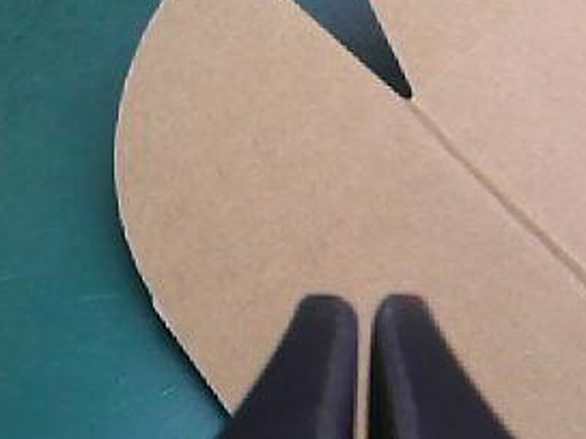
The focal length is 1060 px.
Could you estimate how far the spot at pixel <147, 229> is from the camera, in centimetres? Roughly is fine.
~34 centimetres
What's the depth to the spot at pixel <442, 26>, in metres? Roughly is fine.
~0.33 metres
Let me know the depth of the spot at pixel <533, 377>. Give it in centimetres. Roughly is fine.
~28 centimetres
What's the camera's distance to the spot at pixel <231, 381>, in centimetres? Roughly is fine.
~31 centimetres
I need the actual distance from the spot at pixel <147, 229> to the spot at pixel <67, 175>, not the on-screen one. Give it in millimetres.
~37 millimetres
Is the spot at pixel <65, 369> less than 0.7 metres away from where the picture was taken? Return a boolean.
True
